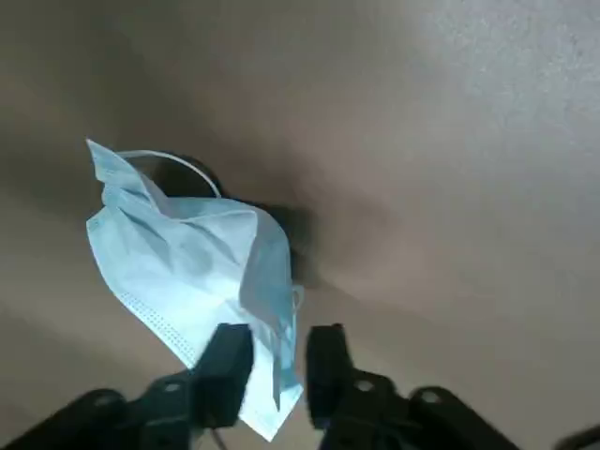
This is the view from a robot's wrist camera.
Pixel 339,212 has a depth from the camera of 18.3 centimeters.
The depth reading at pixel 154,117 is 17.2 centimeters.
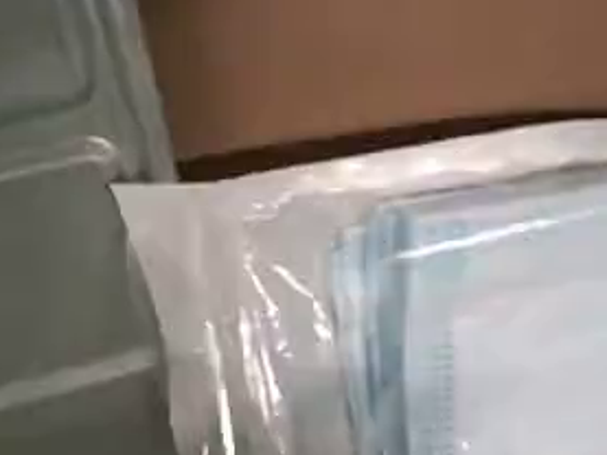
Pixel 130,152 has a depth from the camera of 13.7 centimeters.
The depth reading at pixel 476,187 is 15.7 centimeters.
